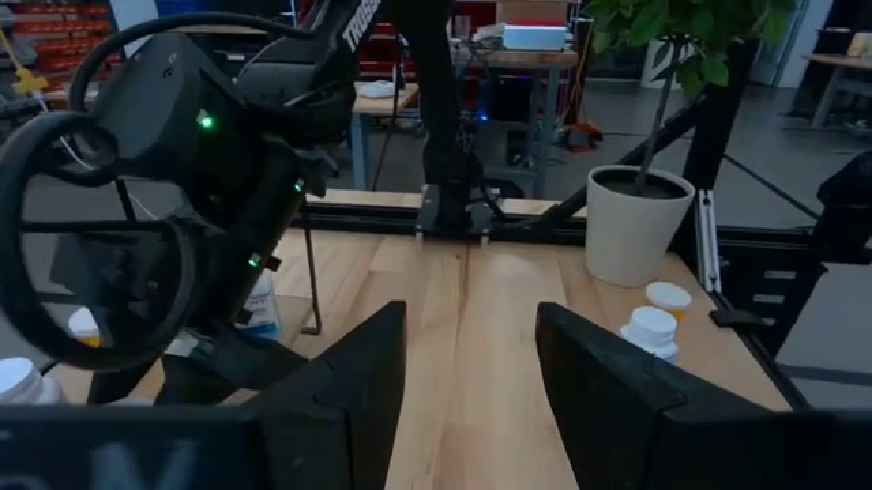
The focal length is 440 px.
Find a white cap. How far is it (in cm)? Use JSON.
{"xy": [668, 294], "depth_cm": 48.3}
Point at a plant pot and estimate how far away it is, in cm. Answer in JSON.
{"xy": [634, 222], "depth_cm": 55.9}
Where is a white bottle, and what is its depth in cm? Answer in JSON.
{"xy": [649, 332], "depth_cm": 40.7}
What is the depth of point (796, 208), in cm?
304.4
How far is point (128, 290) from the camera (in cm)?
22.4
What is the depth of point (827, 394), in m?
1.607
